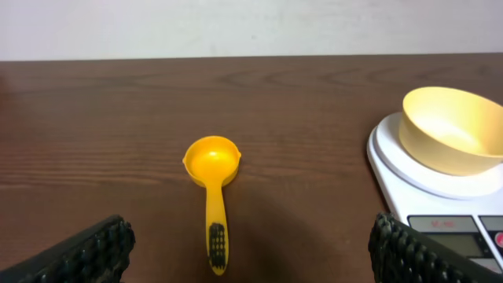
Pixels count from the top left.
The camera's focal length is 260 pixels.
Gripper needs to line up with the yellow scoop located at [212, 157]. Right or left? left
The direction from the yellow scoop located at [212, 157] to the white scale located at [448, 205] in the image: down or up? down
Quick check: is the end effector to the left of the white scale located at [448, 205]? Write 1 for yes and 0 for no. 1
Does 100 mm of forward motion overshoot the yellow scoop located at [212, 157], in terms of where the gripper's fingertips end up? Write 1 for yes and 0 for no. 0
